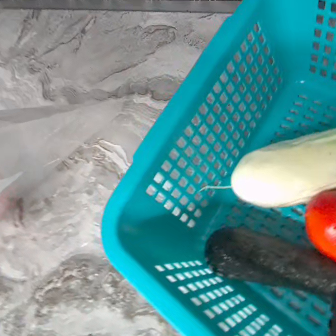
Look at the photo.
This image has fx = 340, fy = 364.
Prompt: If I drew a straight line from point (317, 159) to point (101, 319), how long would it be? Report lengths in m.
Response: 0.237 metres

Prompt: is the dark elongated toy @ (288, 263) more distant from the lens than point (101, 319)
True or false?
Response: false

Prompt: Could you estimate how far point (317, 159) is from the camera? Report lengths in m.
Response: 0.266 metres

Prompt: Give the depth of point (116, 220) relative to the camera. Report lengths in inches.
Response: 9.7 inches

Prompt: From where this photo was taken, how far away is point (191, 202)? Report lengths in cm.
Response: 30.6 centimetres

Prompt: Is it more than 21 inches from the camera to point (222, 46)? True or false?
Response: false

